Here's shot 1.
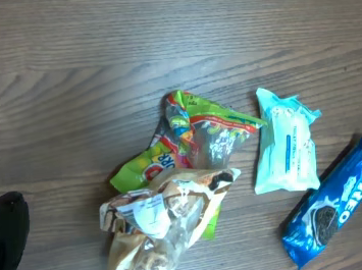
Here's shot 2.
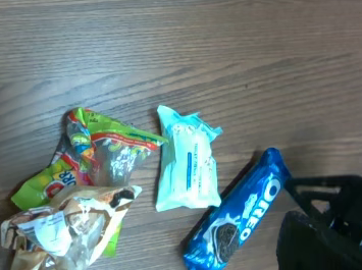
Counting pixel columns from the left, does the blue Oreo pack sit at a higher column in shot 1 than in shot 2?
Yes.
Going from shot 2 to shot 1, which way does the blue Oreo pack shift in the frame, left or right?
Right.
